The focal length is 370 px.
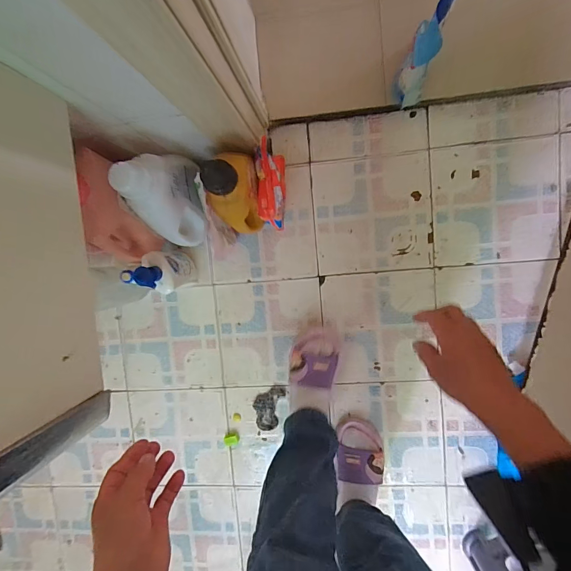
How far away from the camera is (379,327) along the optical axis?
0.81m

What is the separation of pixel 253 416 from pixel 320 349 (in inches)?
9.74

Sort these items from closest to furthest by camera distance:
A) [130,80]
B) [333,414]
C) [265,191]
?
[130,80] < [265,191] < [333,414]

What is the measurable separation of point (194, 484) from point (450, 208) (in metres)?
0.87

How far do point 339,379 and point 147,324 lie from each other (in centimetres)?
46.6

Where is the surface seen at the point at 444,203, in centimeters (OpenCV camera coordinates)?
(32.8, -16.9, 75.8)

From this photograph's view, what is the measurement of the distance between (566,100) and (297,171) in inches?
21.40

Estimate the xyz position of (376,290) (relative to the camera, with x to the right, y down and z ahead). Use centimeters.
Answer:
(19.7, 1.1, 79.7)

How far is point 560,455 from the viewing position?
294 mm

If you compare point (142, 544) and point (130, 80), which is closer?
point (142, 544)

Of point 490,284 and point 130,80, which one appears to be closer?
point 130,80

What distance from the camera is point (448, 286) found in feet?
2.53

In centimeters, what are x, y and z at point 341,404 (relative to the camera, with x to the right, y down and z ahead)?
(12.7, 27.0, 83.3)

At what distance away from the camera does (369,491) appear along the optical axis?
784 millimetres

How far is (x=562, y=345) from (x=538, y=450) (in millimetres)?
448

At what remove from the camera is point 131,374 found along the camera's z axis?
87.8 centimetres

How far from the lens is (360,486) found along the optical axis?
0.78 meters

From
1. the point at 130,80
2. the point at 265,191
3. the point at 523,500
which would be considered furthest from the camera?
the point at 265,191

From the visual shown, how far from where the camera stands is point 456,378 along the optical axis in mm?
363

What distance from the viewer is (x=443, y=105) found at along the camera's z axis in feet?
2.46

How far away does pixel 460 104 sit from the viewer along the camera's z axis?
0.75m

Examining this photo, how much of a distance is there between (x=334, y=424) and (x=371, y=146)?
61.2cm

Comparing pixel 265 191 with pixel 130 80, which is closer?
pixel 130 80
